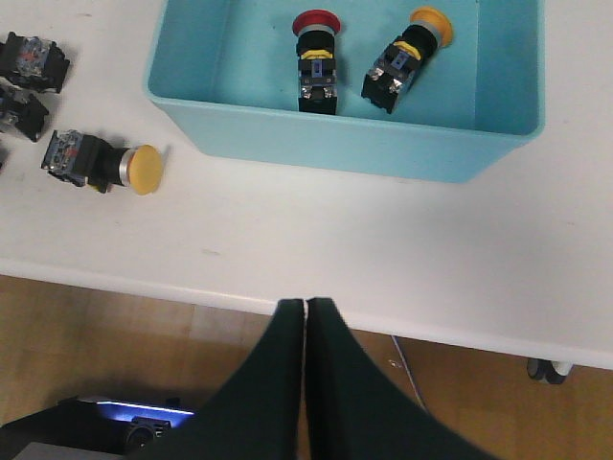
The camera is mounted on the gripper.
Is the point at (x=99, y=204) nearer the camera than the point at (x=238, y=335), or is it the reverse?
Answer: The point at (x=99, y=204), by the look of it.
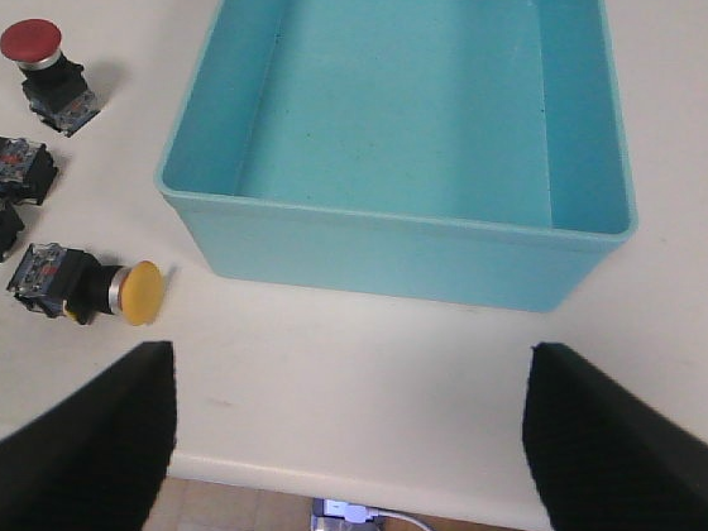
Is the point at (x=305, y=422) nearer the camera than the point at (x=233, y=108), or is it the reverse?
Answer: The point at (x=305, y=422), by the look of it.
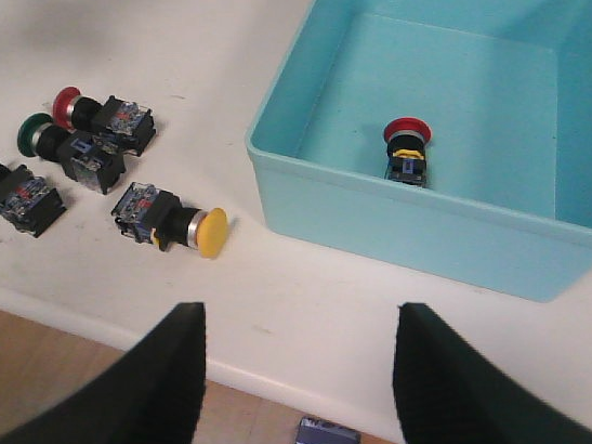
Is the point at (x=340, y=390) nearer the camera than the point at (x=339, y=34), or is it the reverse?
Answer: The point at (x=340, y=390), by the look of it.
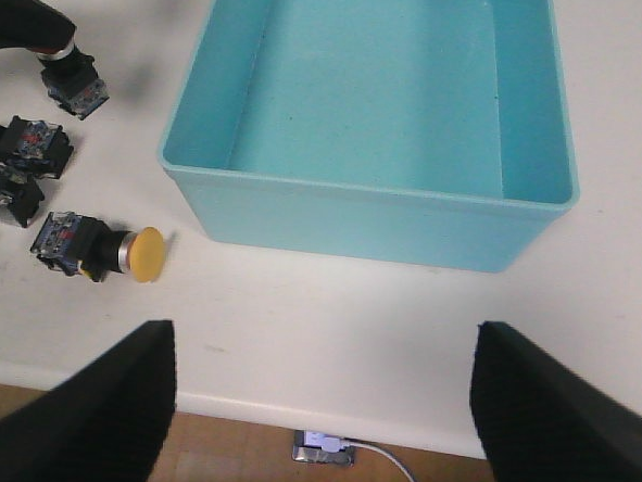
Is the point at (x=366, y=403) nearer the camera than the point at (x=584, y=179), or is it the reverse?
Answer: The point at (x=366, y=403), by the look of it.
